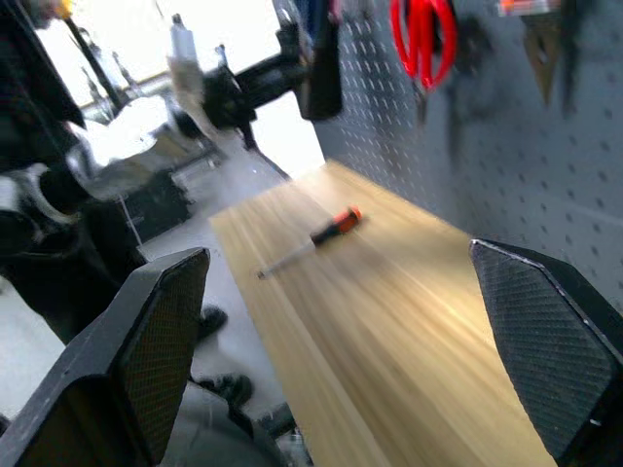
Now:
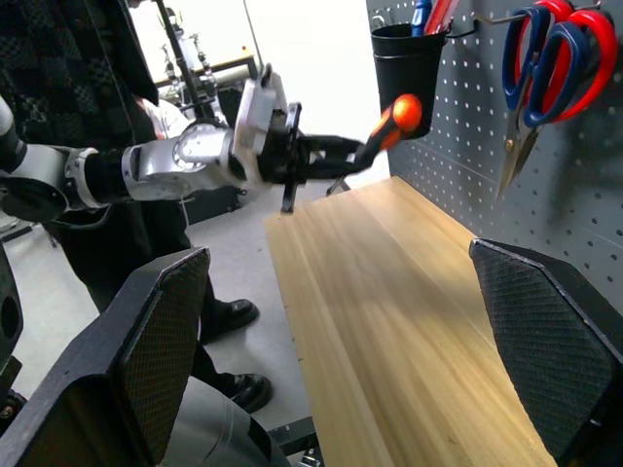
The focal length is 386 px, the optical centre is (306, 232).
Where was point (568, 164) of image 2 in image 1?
[454, 121]
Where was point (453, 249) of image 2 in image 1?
[387, 216]
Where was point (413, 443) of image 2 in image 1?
[363, 377]
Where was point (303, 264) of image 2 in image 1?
[252, 252]
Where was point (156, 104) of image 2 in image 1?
[83, 127]
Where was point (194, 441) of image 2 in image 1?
[176, 430]
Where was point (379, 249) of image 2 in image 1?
[319, 226]
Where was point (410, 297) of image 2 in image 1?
[350, 261]
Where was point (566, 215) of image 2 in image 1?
[462, 164]
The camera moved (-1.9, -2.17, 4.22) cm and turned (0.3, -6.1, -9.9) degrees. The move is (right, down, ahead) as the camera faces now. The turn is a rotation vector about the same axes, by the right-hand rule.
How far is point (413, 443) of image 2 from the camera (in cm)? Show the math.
Same point in image 1: (363, 377)
Lens distortion: small
Corrected for the turn = (363, 377) rotated by (-0.3, 6.1, 9.9) degrees = (379, 393)
Disparity in y = 393 - 443 = -50 px
Pixels from centre = 393 - 232 = 161 px
Depth = (focal length * move down - pixels from centre * move ahead) / disparity = (386 * (-2.17) - 161 * 4.22) / (-50) = (-837.62 - 679.42) / (-50) = -1517.04 / (-50) = 30.3 cm
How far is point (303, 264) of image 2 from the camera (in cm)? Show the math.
Same point in image 1: (252, 252)
Lens distortion: small
Corrected for the turn = (252, 252) rotated by (-0.3, 6.1, 9.9) degrees = (290, 248)
Disparity in y = 248 - 264 = -16 px
Pixels from centre = 248 - 232 = 16 px
Depth = (focal length * move down - pixels from centre * move ahead) / disparity = (386 * (-2.17) - 16 * 4.22) / (-16) = (-837.62 - 67.52) / (-16) = -905.14 / (-16) = 56.6 cm
